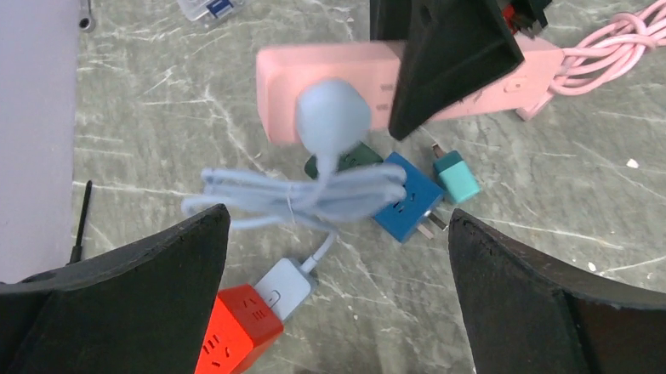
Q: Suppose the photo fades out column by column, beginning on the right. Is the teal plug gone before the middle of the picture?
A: Yes
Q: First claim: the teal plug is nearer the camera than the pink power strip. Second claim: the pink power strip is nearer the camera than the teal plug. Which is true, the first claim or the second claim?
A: The second claim
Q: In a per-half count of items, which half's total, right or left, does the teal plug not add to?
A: Left
